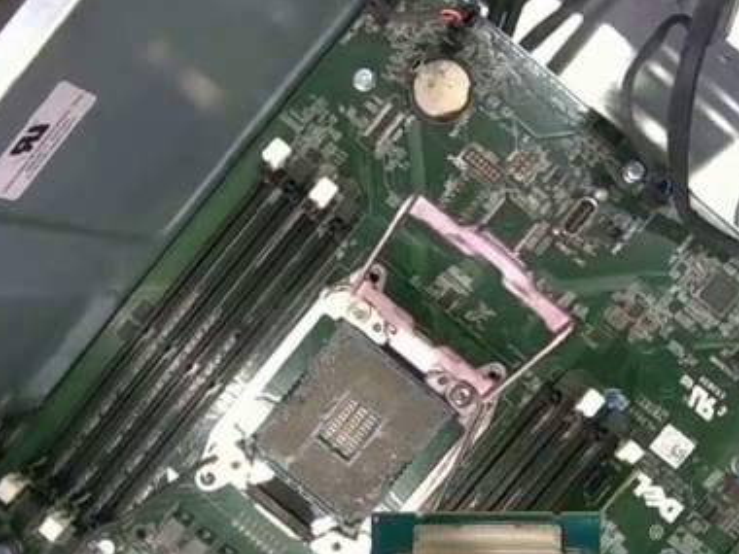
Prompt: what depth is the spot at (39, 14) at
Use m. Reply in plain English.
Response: Along the camera's viewing axis, the spot at (39, 14) is 0.135 m out.

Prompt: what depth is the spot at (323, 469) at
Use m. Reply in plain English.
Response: Along the camera's viewing axis, the spot at (323, 469) is 0.275 m out.

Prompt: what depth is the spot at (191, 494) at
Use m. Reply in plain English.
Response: Along the camera's viewing axis, the spot at (191, 494) is 0.284 m out.

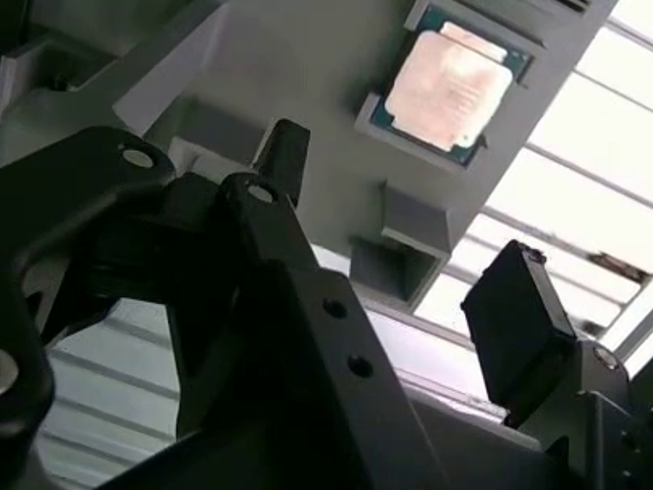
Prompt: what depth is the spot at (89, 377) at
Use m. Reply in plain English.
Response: Along the camera's viewing axis, the spot at (89, 377) is 0.396 m out.

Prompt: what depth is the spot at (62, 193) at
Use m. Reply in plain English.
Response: Along the camera's viewing axis, the spot at (62, 193) is 0.090 m out.

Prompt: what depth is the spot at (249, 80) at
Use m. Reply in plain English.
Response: Along the camera's viewing axis, the spot at (249, 80) is 0.281 m out.

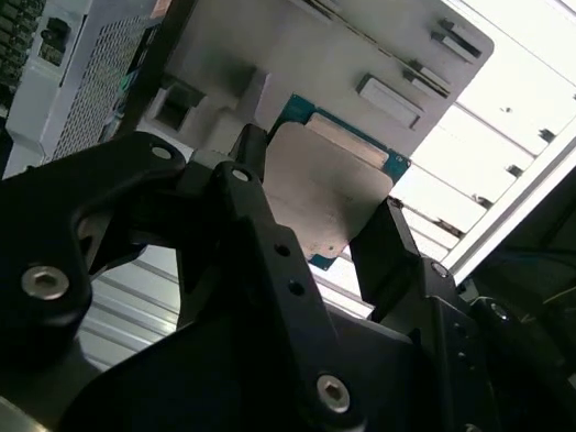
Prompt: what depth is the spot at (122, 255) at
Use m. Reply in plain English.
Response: Along the camera's viewing axis, the spot at (122, 255) is 0.100 m out.

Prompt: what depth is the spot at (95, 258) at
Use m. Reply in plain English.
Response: Along the camera's viewing axis, the spot at (95, 258) is 0.094 m out.

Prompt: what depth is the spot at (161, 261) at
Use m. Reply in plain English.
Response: Along the camera's viewing axis, the spot at (161, 261) is 0.450 m out.

